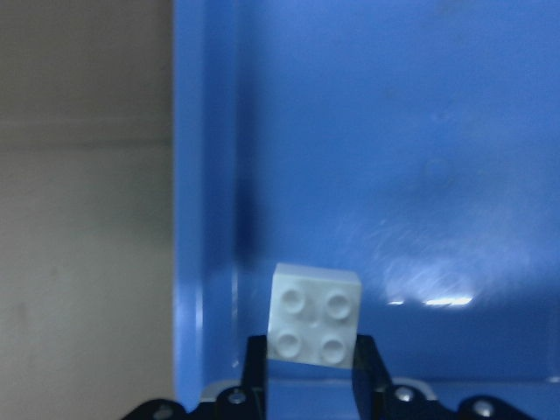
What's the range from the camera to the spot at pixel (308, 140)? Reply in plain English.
From the lens, the spot at pixel (308, 140) is about 209 millimetres away.
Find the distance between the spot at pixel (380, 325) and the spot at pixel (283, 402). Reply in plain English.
The estimated distance from the spot at pixel (283, 402) to the spot at pixel (380, 325) is 66 millimetres.
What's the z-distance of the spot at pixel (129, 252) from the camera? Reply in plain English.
Along the camera's viewing axis, the spot at pixel (129, 252) is 217 millimetres out.
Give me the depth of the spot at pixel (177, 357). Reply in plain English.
Measured from the camera, the spot at pixel (177, 357) is 195 millimetres away.
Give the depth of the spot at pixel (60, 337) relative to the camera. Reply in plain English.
The depth at the spot at pixel (60, 337) is 222 millimetres.
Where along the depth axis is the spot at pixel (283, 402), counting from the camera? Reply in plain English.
In camera coordinates, the spot at pixel (283, 402) has a depth of 218 millimetres.
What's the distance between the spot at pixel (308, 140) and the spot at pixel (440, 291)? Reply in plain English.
The spot at pixel (308, 140) and the spot at pixel (440, 291) are 105 millimetres apart.
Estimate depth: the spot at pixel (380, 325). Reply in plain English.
Measured from the camera, the spot at pixel (380, 325) is 215 millimetres away.
